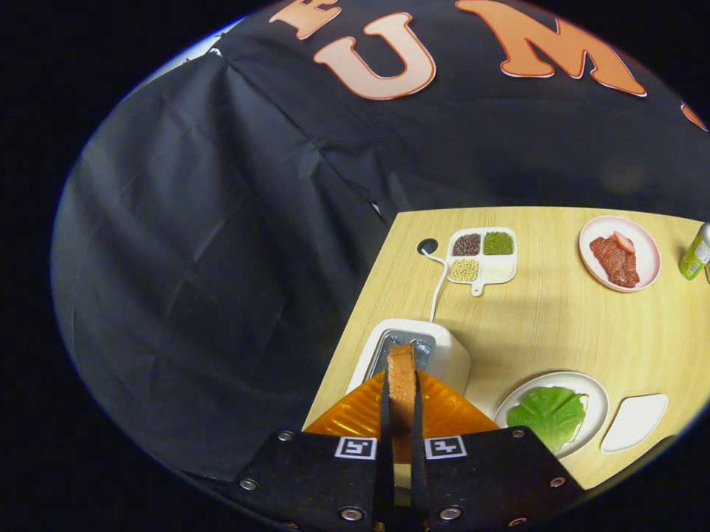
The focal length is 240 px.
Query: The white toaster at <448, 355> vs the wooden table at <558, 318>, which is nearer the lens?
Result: white toaster
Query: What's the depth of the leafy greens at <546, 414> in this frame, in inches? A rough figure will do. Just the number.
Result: 8
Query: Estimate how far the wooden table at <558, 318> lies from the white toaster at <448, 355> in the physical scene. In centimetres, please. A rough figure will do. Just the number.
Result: 25
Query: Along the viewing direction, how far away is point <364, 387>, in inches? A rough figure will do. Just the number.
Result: 5
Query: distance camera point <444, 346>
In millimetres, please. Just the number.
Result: 257
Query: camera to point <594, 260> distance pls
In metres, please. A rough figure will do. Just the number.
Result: 0.30
